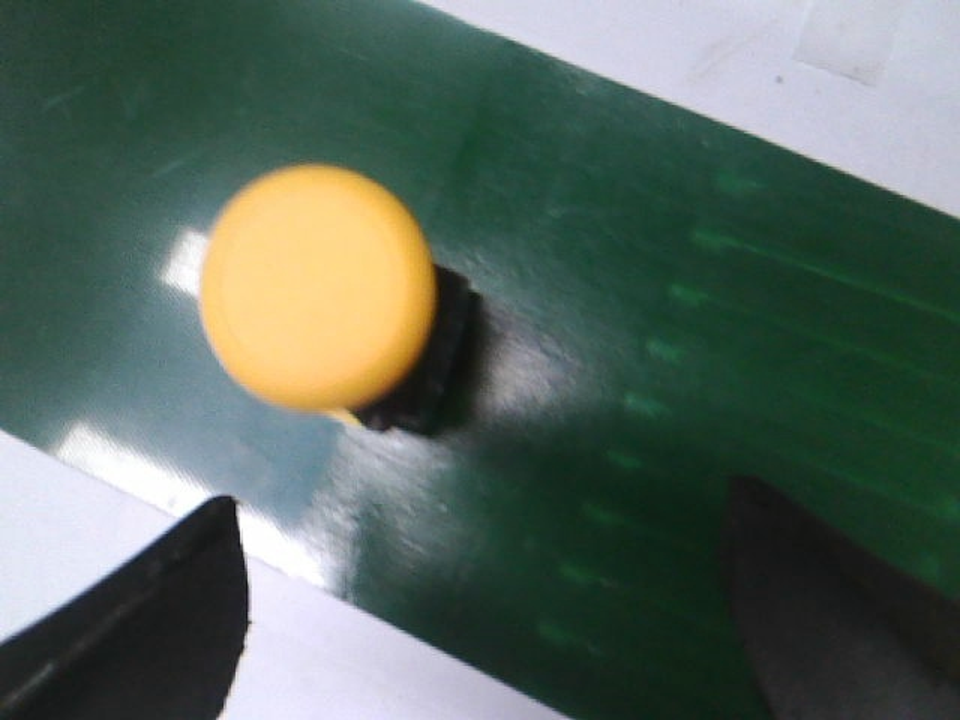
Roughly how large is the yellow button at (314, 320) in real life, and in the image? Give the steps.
Real size ≈ 3.5 cm
Edge pixels: (302, 408), (336, 169)
Size in pixels = sqrt((336 - 302)^2 + (408 - 169)^2) = 241 px
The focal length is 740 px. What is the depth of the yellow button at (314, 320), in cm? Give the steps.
Depth = focal length * real size / size in pixels = 740 * 3.5 / 241 = 10.7 cm
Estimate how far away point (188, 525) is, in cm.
10.1
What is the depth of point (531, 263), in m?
0.187
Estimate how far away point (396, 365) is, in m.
0.103
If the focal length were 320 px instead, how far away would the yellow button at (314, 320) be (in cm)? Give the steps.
Depth = focal length * real size / size in pixels = 320 * 3.5 / 241 = 4.6 cm
